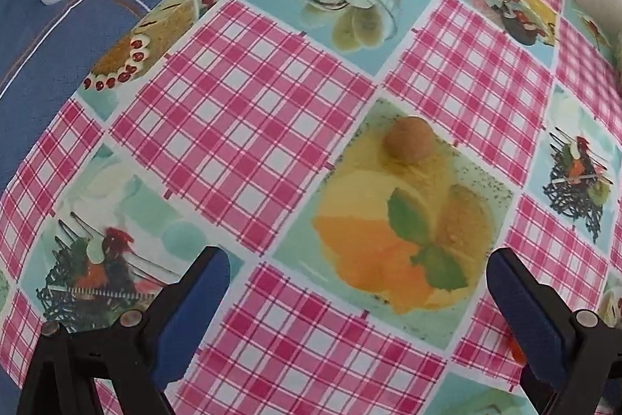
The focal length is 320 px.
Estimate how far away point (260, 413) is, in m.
0.127
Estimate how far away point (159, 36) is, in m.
0.180
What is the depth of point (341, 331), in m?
0.154
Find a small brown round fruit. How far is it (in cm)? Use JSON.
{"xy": [409, 141], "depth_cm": 17.6}
